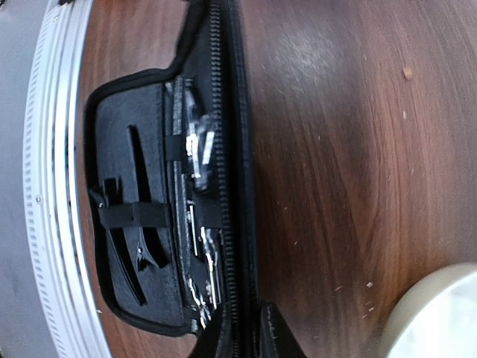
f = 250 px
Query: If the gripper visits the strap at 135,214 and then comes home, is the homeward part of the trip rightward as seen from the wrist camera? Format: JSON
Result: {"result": "yes"}
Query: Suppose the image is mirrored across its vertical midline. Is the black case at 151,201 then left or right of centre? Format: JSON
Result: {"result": "right"}
